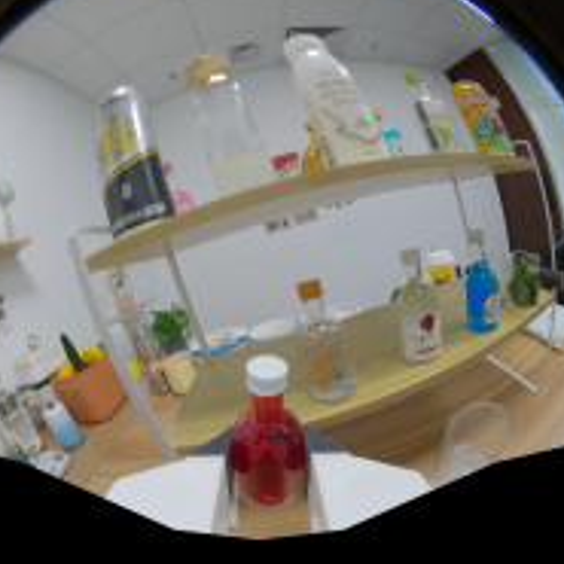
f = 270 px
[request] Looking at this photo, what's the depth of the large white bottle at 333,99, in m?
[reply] 0.163m.
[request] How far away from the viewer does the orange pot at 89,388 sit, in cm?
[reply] 48.6cm.
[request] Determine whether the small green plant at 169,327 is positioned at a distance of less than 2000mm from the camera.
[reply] Yes.
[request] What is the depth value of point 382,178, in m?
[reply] 0.175m.
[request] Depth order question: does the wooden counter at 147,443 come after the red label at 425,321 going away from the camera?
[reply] Yes.
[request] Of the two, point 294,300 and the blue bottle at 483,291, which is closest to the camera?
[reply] The blue bottle at 483,291.
